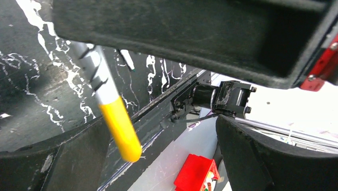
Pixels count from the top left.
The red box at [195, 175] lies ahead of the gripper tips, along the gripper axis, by 6 cm.
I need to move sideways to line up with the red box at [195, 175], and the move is 8 cm right.
